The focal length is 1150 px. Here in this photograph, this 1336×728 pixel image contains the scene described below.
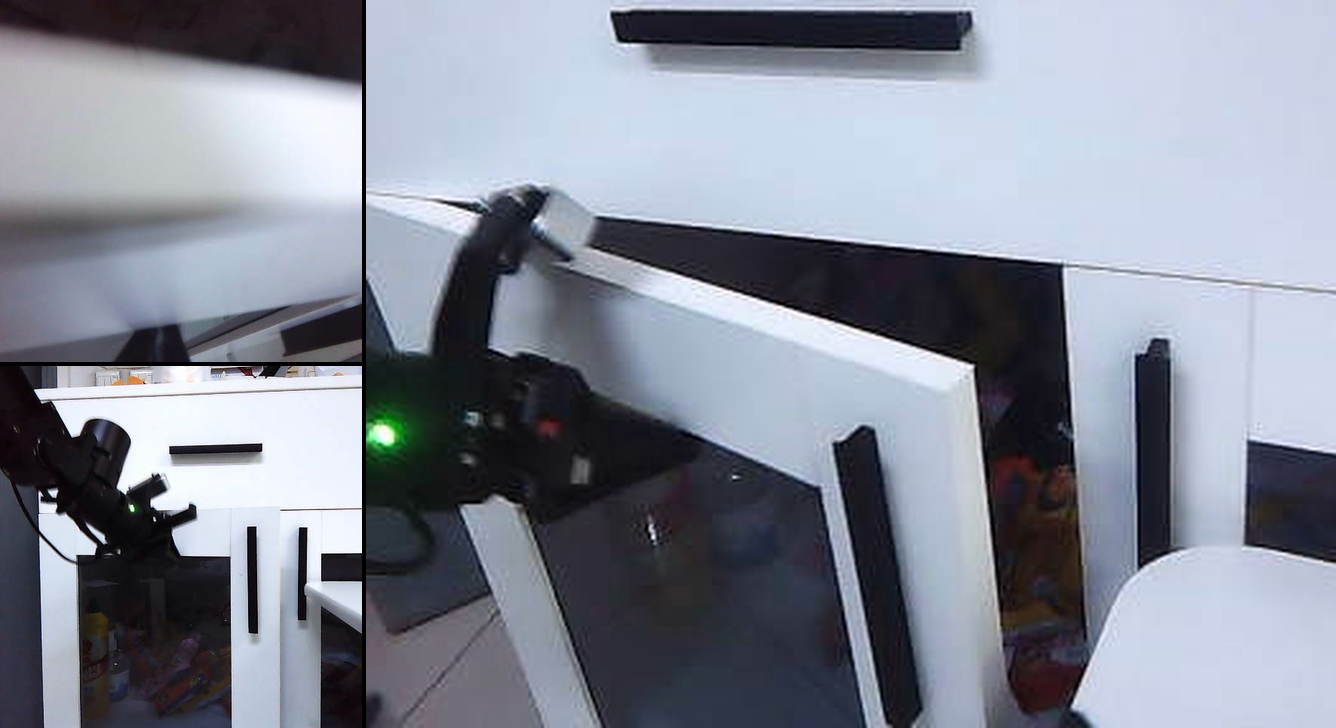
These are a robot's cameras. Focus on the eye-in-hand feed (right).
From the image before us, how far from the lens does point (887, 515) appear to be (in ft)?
1.421

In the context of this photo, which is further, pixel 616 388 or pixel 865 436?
pixel 616 388

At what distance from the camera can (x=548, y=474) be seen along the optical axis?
1.380 ft

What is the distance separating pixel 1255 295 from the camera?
0.413m

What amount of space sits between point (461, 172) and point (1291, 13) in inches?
15.12

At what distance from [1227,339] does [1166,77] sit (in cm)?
10.4

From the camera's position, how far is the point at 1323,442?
0.436 metres

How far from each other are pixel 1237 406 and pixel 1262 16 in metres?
0.152

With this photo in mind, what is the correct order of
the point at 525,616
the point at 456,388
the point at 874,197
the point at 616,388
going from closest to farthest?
the point at 456,388
the point at 874,197
the point at 616,388
the point at 525,616

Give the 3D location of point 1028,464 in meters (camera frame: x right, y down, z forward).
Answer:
(0.128, 0.072, 0.842)

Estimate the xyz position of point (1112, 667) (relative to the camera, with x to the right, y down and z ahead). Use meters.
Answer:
(0.093, 0.108, 0.425)

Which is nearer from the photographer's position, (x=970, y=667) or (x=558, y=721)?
(x=970, y=667)

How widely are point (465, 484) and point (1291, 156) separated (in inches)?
11.89

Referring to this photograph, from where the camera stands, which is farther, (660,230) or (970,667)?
(660,230)

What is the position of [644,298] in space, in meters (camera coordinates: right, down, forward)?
(-0.084, -0.026, 0.469)

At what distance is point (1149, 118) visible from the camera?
0.392 meters

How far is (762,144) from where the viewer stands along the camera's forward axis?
0.468m

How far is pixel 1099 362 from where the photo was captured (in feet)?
1.504

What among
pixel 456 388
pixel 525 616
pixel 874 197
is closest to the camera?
pixel 456 388

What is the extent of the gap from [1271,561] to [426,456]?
317 millimetres

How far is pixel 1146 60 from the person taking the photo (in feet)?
1.247

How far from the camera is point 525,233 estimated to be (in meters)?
0.435

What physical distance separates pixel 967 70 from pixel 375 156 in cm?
33.0
